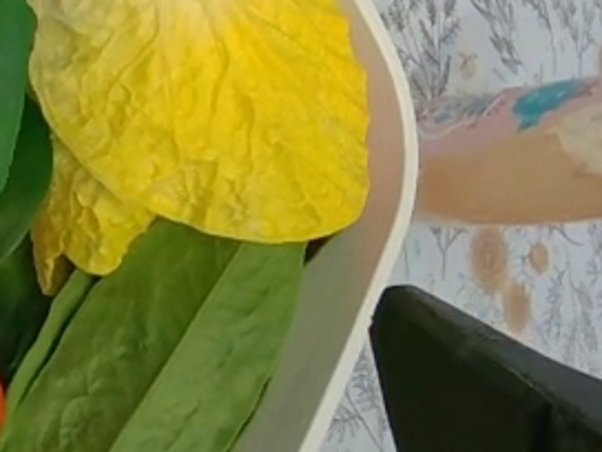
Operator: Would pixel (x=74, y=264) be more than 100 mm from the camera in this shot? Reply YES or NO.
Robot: YES.
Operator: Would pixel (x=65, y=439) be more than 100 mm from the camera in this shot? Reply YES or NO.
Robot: YES.
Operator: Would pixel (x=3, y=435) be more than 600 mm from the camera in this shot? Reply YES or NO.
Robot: NO.
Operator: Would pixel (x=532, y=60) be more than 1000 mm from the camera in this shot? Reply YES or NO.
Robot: NO.
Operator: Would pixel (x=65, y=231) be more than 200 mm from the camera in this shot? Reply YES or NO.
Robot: YES.
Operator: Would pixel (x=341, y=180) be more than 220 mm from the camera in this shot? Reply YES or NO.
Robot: YES.
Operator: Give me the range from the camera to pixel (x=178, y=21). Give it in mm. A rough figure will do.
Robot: 273 mm.
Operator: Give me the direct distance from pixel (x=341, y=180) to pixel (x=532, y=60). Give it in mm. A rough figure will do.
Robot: 333 mm.
